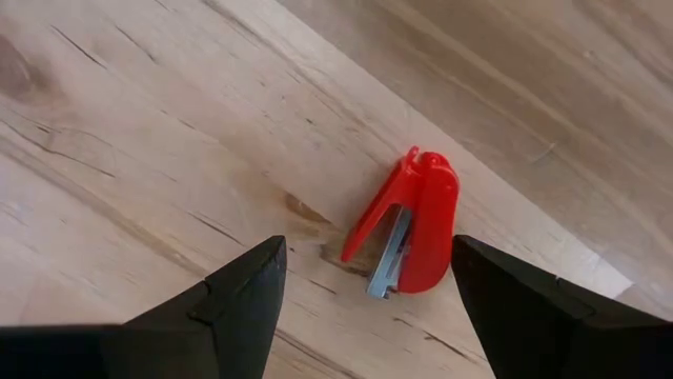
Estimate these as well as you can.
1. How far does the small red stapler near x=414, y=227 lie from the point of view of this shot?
It's about 108 millimetres away.
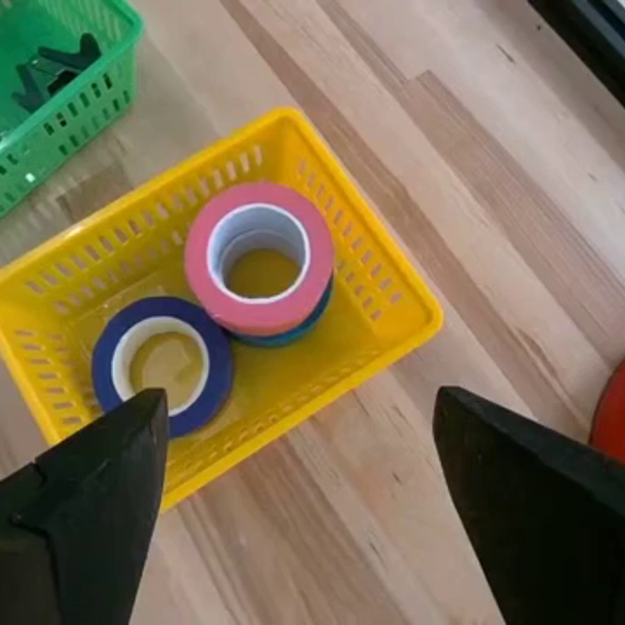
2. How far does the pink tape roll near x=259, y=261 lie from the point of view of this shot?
It's about 273 millimetres away.
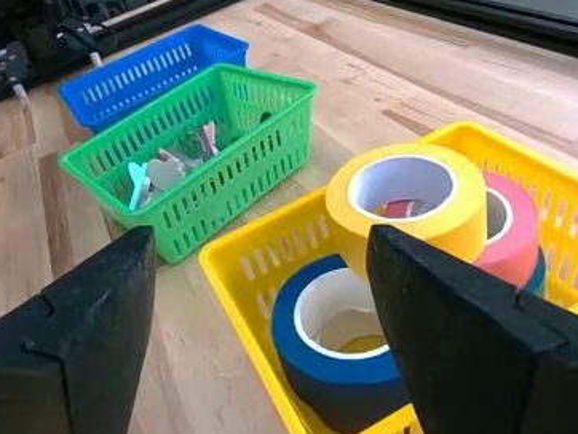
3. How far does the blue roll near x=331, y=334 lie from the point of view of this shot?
It's about 209 millimetres away.
